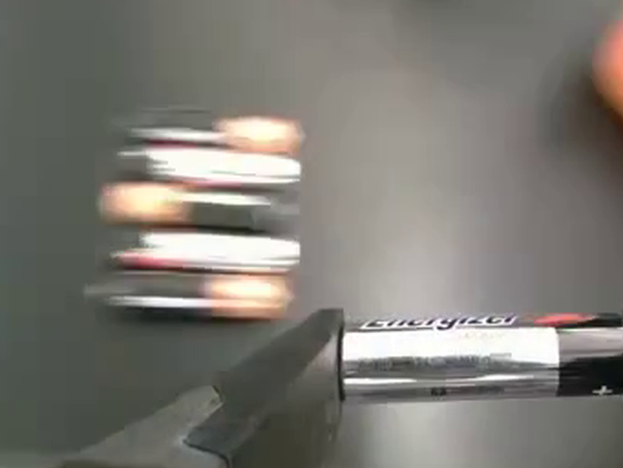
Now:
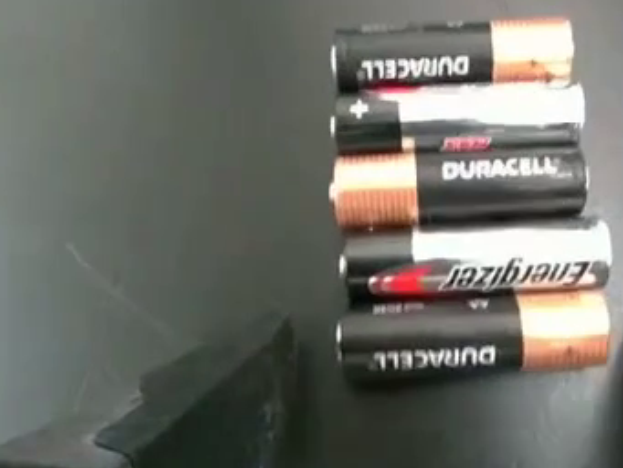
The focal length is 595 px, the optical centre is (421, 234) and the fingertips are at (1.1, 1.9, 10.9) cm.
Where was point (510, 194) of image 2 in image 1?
[232, 216]
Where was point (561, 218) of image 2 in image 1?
[261, 232]
